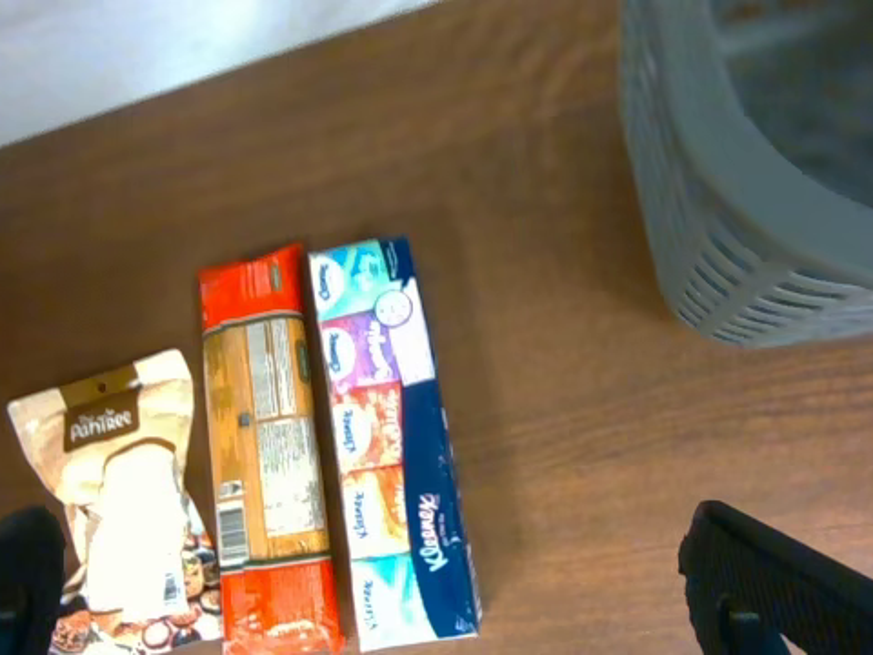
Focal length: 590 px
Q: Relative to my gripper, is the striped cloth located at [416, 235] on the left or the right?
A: This image doesn't seem to have a striped cloth in it.
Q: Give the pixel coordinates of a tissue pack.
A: [393, 437]
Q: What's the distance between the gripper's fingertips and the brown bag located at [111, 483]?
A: Approx. 0.443 metres.
